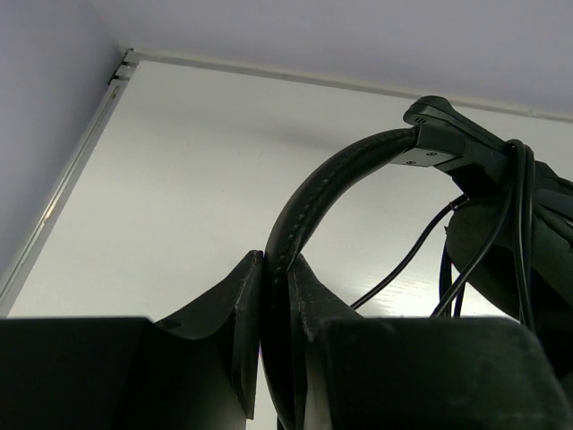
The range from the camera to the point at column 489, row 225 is 0.164 metres.
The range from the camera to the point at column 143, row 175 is 0.462 metres.
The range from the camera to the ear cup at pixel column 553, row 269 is 0.151 metres.
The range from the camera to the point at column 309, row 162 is 0.452 metres.
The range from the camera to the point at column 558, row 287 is 0.152 metres.
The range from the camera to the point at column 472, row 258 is 0.176 metres.
